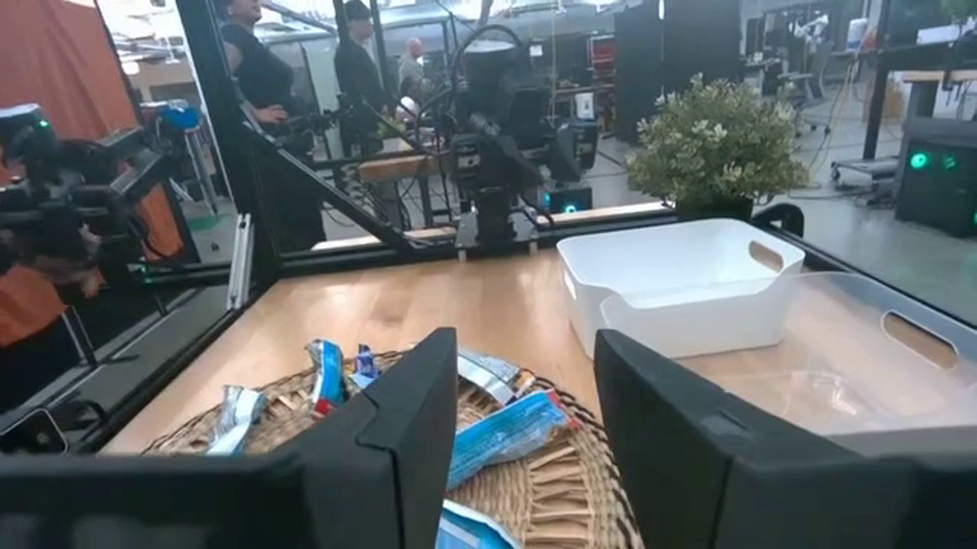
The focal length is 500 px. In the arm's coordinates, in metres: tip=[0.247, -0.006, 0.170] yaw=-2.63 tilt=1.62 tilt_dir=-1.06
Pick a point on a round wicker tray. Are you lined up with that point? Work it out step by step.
Round wicker tray: pixel (551, 494)
Spot straight below the gripper: below the picture
Gap right in the picture ~ 0.008 m
Gap up in the picture ~ 0.147 m
Picture right, in the arm's axes = (cos(yaw), sin(yaw)) = (cos(-2.63), sin(-2.63)) = (-0.872, -0.490)
Picture up, in the arm's axes = (-sin(yaw), cos(yaw)) = (0.490, -0.872)
Move = gap right * picture right + gap up * picture up = 0.008 * (-0.872, -0.490) + 0.147 * (0.490, -0.872) = (0.065, -0.132) m
Goal = tip + move = (0.247, -0.006) + (0.065, -0.132) = (0.312, -0.138) m
Length of the move = sqrt(0.065**2 + (-0.132)**2) = 0.147 m
Lined up (within 0.02 m)? 0.147 >= 0.02, so no
